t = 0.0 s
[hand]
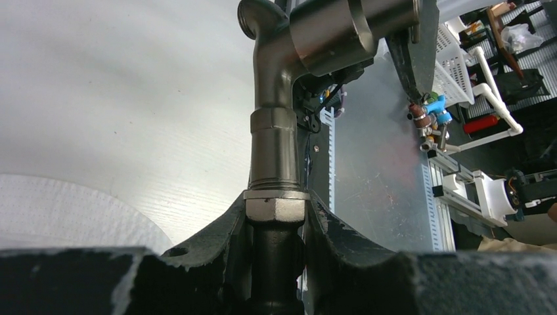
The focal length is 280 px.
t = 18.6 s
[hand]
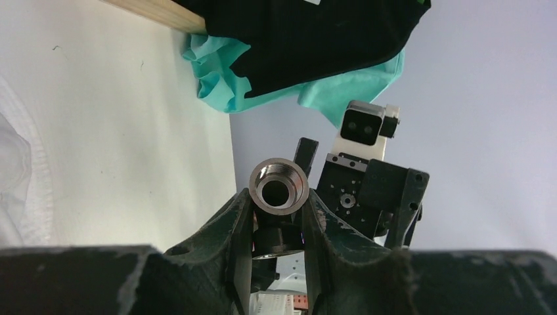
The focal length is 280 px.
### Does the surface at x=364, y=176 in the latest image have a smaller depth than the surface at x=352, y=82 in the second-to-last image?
yes

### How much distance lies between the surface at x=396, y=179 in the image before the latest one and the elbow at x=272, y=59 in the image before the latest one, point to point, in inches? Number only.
23.2

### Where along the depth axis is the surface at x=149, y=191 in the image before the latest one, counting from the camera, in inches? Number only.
12.2

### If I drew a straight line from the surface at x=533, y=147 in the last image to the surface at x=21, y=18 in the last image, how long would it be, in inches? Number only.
39.4

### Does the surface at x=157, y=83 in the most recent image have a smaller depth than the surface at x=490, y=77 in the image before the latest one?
yes

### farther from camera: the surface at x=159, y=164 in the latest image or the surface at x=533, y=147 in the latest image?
surface at x=533, y=147 in the latest image

